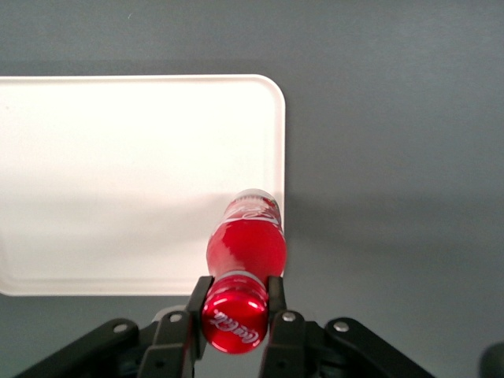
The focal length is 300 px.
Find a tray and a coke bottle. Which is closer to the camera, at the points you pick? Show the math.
Tray: at (123, 168), depth ≈ 35.9 cm
Coke bottle: at (246, 251), depth ≈ 16.6 cm
Depths: 16.6 < 35.9
Closer: coke bottle
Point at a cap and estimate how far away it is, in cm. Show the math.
Position in the image: (235, 310)
Edges: (234, 275), (234, 353)
Size in pixels = 353 - 275 = 78 px
True size ≈ 3.2 cm
Depth = focal length · true size / size in pixels = 300 · 3.2 / 78 = 12.3 cm
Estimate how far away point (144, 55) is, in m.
0.334
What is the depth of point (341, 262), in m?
0.391
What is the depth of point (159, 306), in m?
0.398
